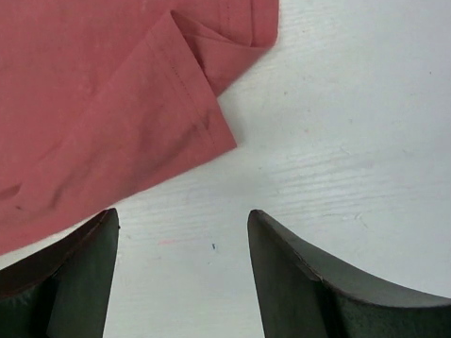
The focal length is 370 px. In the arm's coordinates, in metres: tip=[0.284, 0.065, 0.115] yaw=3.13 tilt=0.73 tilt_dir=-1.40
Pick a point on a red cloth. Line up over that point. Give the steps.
Red cloth: at (53, 74)
Going straight down, the gripper lands at: (208, 176)
Offset right in the picture ≈ -0.106 m
Offset up in the picture ≈ 0.068 m
Picture right, in the arm's axes = (cos(yaw), sin(yaw)) = (cos(3.13), sin(3.13)) = (-1.000, 0.012)
Picture up, in the arm's axes = (-sin(yaw), cos(yaw)) = (-0.012, -1.000)
Move = offset right × picture right + offset up × picture up = -0.106 × (-1.000, 0.012) + 0.068 × (-0.012, -1.000) = (0.105, -0.069) m
Goal = tip + move = (0.284, 0.065) + (0.105, -0.069) = (0.389, -0.004) m
Distance to move = √(0.105² + (-0.069)²) = 0.126 m
Lined up before moving (within 0.02 m)? 0.126 ≥ 0.02, so no
